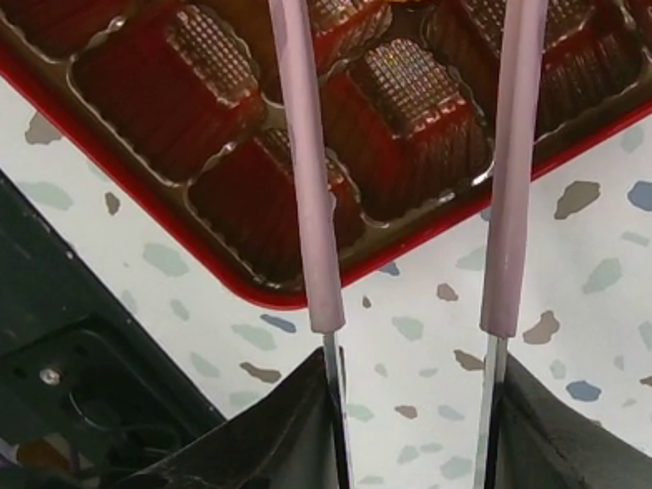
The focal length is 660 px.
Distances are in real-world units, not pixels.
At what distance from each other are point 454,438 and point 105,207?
187 millimetres

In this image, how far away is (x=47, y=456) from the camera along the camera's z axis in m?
0.364

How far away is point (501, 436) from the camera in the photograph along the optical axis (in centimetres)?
12.0

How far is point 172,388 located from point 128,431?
0.034 meters

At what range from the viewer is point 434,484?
0.332 meters

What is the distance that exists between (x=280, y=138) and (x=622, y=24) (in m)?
0.121

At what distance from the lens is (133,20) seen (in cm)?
19.0

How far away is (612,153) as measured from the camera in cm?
21.4

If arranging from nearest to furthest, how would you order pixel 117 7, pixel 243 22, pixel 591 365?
pixel 243 22
pixel 117 7
pixel 591 365

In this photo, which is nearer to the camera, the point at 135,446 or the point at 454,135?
the point at 454,135

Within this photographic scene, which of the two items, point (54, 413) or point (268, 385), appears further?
point (54, 413)

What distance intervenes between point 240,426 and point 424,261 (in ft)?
0.548

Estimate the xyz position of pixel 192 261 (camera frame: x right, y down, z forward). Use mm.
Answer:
(-54, 8, 281)

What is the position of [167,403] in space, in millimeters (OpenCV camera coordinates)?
(-76, 77, 326)

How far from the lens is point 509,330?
119 millimetres

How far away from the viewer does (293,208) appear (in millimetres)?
236

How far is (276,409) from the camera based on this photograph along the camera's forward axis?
104 mm

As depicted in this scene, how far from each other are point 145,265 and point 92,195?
0.035 meters

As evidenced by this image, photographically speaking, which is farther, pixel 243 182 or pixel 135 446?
pixel 135 446

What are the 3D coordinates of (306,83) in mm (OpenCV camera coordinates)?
(-3, -28, 116)

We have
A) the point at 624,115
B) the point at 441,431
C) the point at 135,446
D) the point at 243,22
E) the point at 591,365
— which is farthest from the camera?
the point at 135,446

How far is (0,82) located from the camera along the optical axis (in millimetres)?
252

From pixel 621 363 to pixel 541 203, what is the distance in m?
0.087
